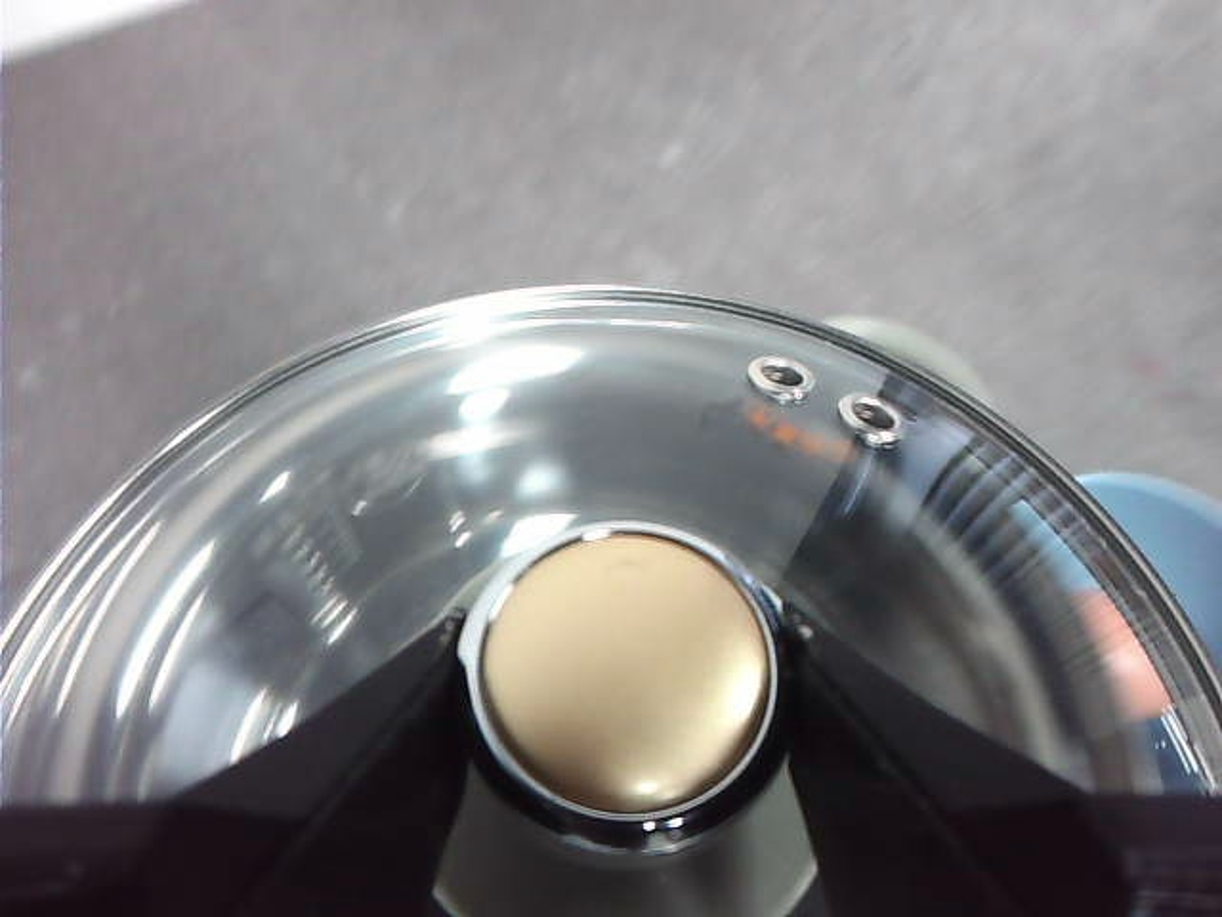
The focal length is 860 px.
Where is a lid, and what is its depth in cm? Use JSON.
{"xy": [634, 482], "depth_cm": 20.7}
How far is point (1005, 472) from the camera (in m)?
0.18
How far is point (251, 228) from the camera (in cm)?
43.2
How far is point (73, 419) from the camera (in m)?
0.38
